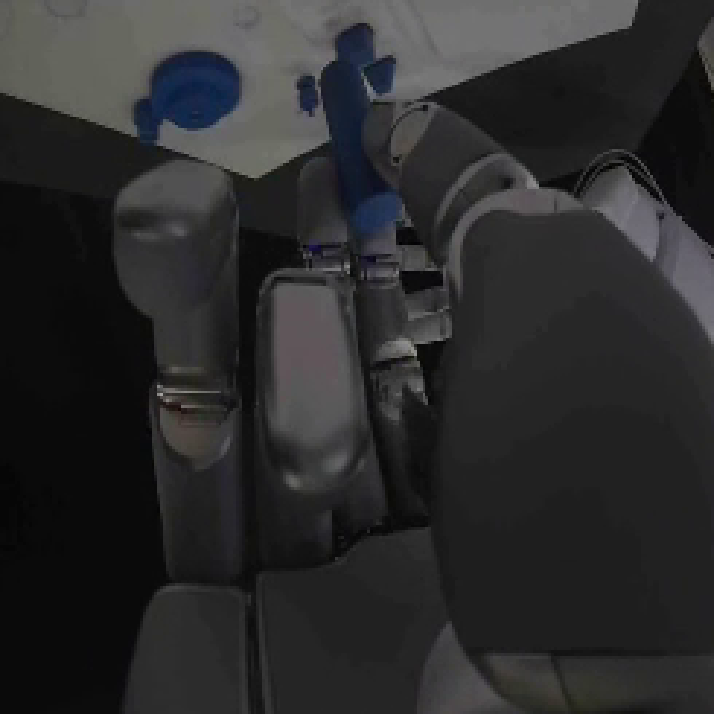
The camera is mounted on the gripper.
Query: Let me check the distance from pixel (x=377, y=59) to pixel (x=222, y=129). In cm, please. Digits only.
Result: 13.9
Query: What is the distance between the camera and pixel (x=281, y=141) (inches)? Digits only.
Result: 13.3
